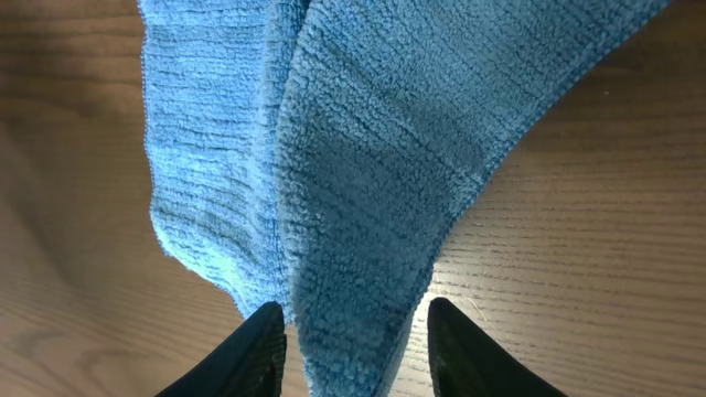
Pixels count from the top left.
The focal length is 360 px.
**camera to the spot at pixel (132, 100) distance pls
Answer in cm. Just the number.**
20.6

**Compute the depth of the spot at pixel (261, 175) in camera coordinates. Answer in cm. Just the number.**
17.4

**Does the spot at pixel (184, 204) or the spot at pixel (217, 53) sit farther from the camera?**
spot at pixel (184, 204)

**What's the range from the camera to the spot at pixel (556, 38)? Answer in cm. Just the number.**
12.2

**How far do you reckon the spot at pixel (184, 204) is from the spot at pixel (132, 100)? Answer in cm. Just the number.**
6.8

**Estimate, in the real 3D scene, the distance from the spot at pixel (556, 38) to the spot at pixel (261, 175). Answer in cm. Just the number.**
13.3

**Seen from the camera, which is farther off, the spot at pixel (244, 52) or the spot at pixel (533, 61)?**
spot at pixel (244, 52)

**How far is the spot at pixel (217, 53) away from the spot at pixel (244, 52)? Answer in cm. Just the number.**
1.6

